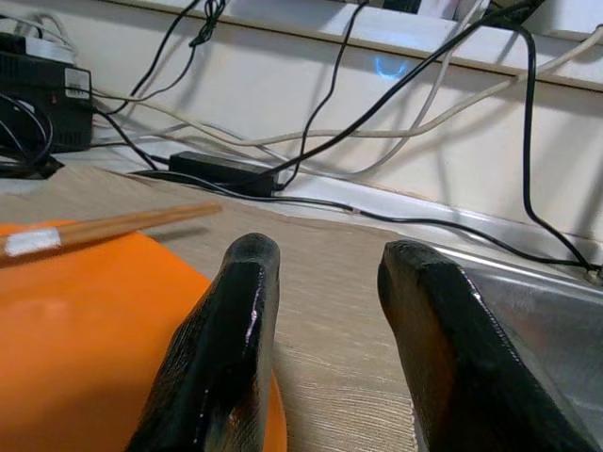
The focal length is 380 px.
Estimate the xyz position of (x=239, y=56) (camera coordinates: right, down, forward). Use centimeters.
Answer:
(-8.5, -22.1, 50.3)

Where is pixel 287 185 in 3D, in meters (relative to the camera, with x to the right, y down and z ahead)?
(-0.020, -0.046, 0.487)

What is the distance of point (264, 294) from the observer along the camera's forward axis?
0.07 m

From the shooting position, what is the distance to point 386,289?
101 mm

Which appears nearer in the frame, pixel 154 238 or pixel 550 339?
pixel 154 238

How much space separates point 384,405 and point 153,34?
54.9cm

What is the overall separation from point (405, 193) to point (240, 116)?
0.25m

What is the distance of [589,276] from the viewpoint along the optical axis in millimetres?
438

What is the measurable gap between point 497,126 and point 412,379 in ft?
1.51

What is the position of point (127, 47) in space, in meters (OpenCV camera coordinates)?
(-0.251, -0.247, 0.535)

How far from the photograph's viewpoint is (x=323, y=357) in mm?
197

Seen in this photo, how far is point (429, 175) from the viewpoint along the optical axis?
496 mm

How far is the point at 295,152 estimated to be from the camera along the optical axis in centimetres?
50.5

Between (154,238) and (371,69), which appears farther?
(371,69)

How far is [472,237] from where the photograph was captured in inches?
19.09

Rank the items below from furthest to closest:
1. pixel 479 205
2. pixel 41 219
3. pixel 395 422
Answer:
pixel 479 205 → pixel 41 219 → pixel 395 422

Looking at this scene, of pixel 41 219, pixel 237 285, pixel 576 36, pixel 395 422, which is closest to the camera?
pixel 237 285

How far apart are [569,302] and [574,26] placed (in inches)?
11.08

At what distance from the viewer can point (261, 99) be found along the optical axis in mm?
511

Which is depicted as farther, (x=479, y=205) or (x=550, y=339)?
(x=479, y=205)

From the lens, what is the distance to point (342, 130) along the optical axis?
458mm

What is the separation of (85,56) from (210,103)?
209 mm

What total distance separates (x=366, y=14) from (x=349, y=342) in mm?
379
